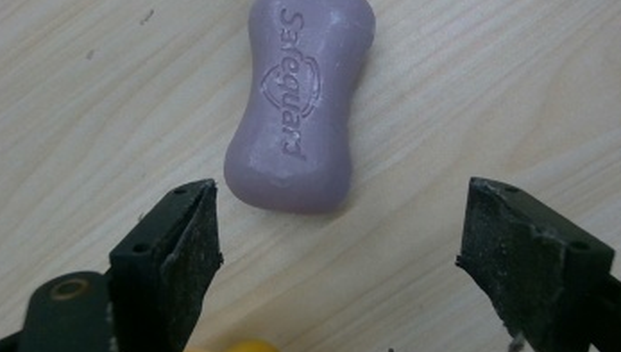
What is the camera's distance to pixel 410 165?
169 millimetres

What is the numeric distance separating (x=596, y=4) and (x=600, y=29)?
0.038ft

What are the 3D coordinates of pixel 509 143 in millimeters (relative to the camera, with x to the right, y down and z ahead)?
(85, -14, 166)

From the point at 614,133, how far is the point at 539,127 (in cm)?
3.1

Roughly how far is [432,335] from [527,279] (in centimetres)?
9.8

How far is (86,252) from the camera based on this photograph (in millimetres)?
178

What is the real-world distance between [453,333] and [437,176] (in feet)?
0.218

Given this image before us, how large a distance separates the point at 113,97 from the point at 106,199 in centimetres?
4.8

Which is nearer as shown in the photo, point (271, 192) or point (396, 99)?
point (271, 192)

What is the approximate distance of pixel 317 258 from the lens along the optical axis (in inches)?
6.65

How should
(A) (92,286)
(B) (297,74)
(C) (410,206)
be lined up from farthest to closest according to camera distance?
1. (C) (410,206)
2. (B) (297,74)
3. (A) (92,286)

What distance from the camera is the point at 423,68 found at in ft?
0.565

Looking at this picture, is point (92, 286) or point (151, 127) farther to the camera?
point (151, 127)

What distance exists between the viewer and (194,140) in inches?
7.01

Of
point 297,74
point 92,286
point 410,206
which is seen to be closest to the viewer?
point 92,286

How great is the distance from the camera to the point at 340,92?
14.9 cm

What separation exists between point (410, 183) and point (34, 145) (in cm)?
17.7

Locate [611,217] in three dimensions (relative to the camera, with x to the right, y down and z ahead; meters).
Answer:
(0.125, 0.017, 0.160)

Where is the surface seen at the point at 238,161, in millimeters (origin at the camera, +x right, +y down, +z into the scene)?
(-27, -5, 148)

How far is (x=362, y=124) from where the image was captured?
0.565 feet

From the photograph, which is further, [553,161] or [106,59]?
[106,59]

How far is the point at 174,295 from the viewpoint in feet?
0.234

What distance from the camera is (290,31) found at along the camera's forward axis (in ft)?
0.484
